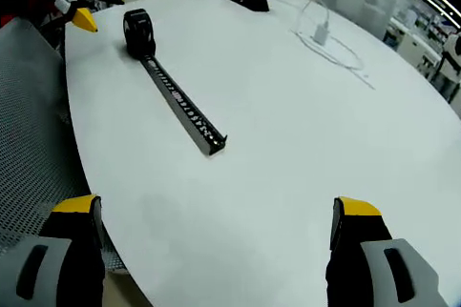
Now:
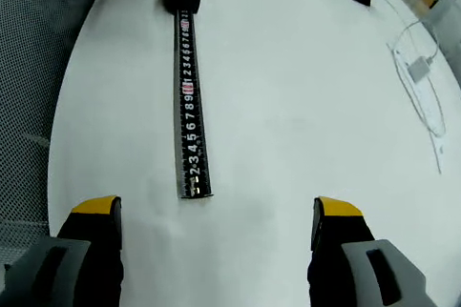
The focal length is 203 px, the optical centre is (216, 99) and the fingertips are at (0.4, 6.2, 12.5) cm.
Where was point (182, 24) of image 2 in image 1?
[150, 63]
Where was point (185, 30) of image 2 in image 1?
[155, 66]
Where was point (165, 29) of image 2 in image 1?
[137, 71]
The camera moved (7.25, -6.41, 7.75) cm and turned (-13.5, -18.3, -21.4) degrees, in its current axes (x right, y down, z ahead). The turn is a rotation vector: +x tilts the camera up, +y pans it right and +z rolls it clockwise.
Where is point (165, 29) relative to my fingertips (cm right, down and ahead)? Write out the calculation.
In image 1: (137, 71)
Lens distortion: small
Corrected for the turn = (137, 71) rotated by (13.5, 18.3, 21.4) degrees = (226, 8)
Parallax in x = 226 - 165 = 61 px
Pixels from centre = 226 - 216 = 10 px
Depth = (focal length × move right - pixels from centre × move ahead) / parallax = (203 × 7.25 - 10 × 7.75) / 61 = (1471.75 - 77.5) / 61 = 1394.25 / 61 = 22.9 cm
Right of the camera ≈ -6.1 cm
Down from the camera ≈ -8.5 cm
From the fingertips = (right, down, depth) - fingertips = (-6.1, -8.5, 22.9) - (0.4, 6.2, 12.5) = (-6.5, -14.7, 10.4) cm
Between the fingers? no
